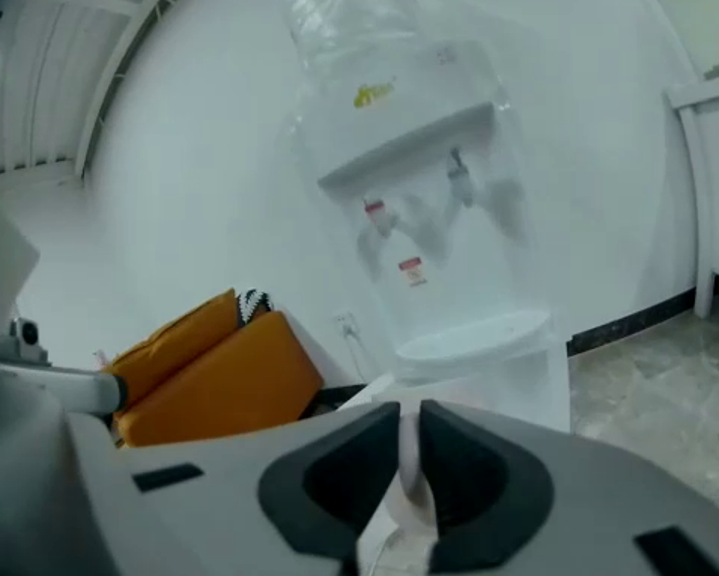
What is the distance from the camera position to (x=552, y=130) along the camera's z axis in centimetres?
39.6

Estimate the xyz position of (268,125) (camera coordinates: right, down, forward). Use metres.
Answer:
(-0.337, -0.556, 0.695)

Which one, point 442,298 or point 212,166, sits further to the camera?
point 212,166

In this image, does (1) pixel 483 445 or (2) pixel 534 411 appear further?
(2) pixel 534 411

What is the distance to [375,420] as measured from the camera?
0.089 meters

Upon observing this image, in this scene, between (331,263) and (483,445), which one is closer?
(483,445)

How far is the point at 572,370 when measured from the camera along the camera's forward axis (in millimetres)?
520

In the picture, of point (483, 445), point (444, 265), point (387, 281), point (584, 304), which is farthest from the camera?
point (584, 304)

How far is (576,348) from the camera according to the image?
21.71 inches

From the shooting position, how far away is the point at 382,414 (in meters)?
0.095

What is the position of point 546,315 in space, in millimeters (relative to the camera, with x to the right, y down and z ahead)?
(254, 38, 245)

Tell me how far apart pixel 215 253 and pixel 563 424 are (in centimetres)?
137.2

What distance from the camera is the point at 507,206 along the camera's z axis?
237 mm

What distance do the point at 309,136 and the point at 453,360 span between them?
14.82 inches

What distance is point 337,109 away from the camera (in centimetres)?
26.1

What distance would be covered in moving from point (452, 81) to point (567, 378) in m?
0.507

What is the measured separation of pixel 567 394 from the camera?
0.299m

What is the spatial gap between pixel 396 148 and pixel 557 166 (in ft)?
1.742

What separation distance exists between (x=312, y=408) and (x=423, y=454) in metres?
1.048

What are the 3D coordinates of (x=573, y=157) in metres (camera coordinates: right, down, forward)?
(0.558, -0.367, 0.394)

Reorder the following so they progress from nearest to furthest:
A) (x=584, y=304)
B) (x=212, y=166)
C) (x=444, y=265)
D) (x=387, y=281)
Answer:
1. (x=444, y=265)
2. (x=387, y=281)
3. (x=584, y=304)
4. (x=212, y=166)

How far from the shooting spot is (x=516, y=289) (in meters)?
0.272

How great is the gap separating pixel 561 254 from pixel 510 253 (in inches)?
17.55
